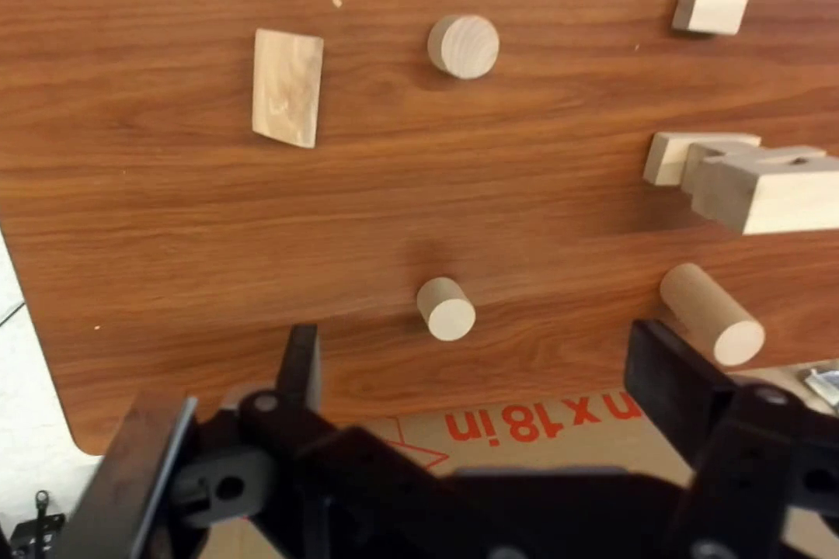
the pale rectangular block at (288, 53) grip opening - 0.03 meters
the pale rectangular block at (288, 53) end-to-end length - 0.05 meters
